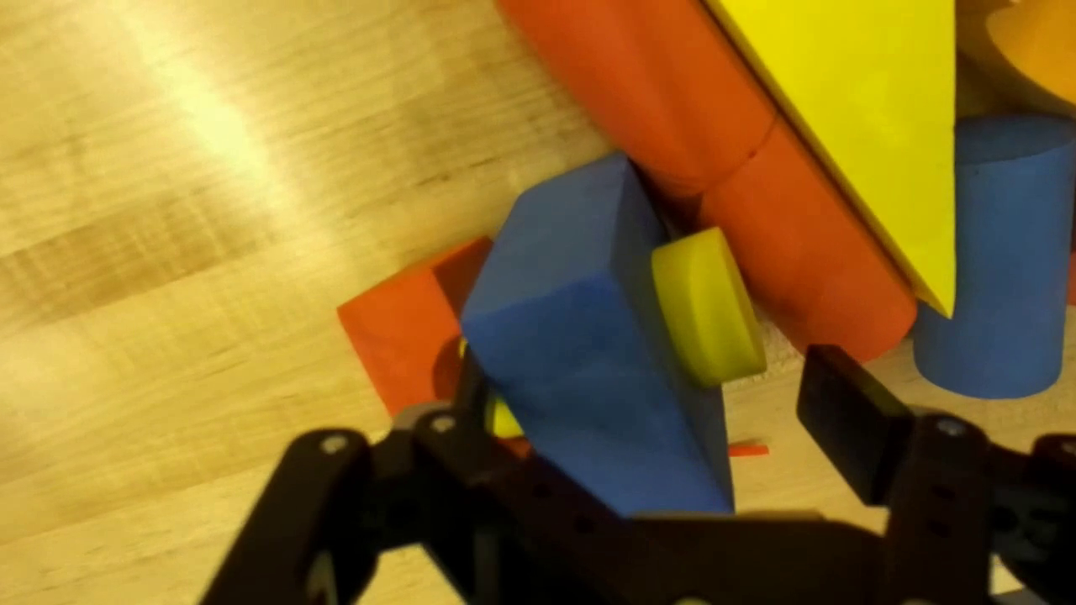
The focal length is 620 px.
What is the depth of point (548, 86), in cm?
18.9
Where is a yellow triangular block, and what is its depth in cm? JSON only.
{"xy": [874, 110], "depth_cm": 14.9}
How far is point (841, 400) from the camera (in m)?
0.14
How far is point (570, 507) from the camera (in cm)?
8.7
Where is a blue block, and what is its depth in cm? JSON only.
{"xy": [588, 362], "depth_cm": 13.4}
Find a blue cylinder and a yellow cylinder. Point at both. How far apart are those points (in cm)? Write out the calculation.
Blue cylinder: pixel (996, 260), depth: about 16.8 cm
Yellow cylinder: pixel (709, 307), depth: about 14.5 cm
Gap in the image plane: about 8.5 cm
Depth gap = 16.8 - 14.5 = 2.3 cm
Total distance = sqrt(gap in the image plane^2 + depth gap^2) = sqrt(8.5^2 + 2.3^2) = 8.8 cm
